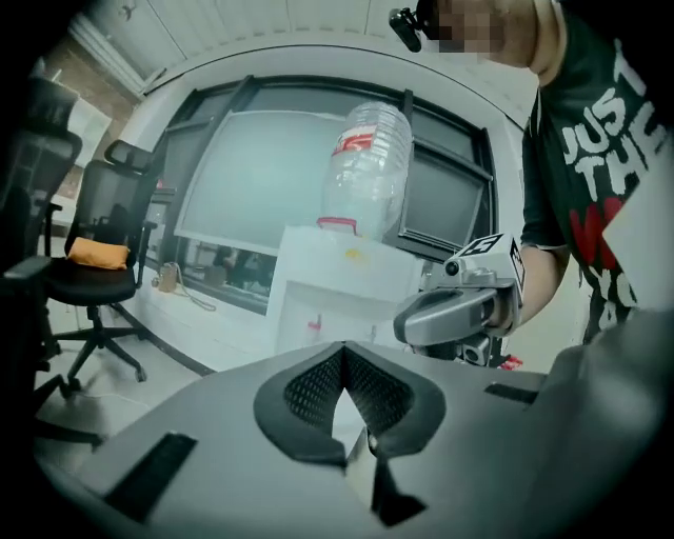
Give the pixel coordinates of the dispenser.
x=338, y=283
